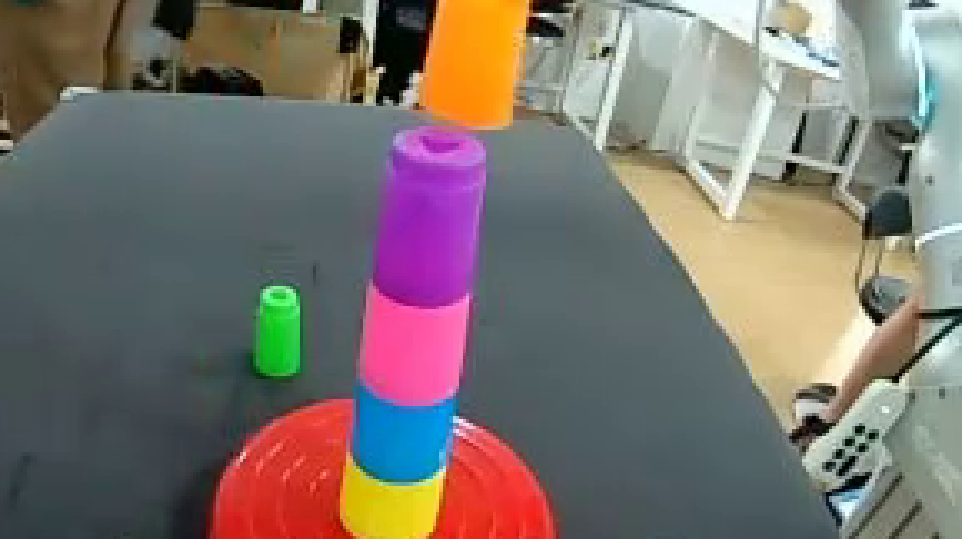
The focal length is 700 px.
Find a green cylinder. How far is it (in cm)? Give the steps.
Pixel: (277, 331)
Endpoints: (277, 284), (277, 377)
Apparent size = 377 - 284 = 93 px
True size ≈ 5.8 cm
Distance = focal length × true size / apparent size = 700 × 5.8 / 93 = 43.7 cm
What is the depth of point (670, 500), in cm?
38.6
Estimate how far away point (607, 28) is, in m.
2.65
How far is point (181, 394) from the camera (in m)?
0.41
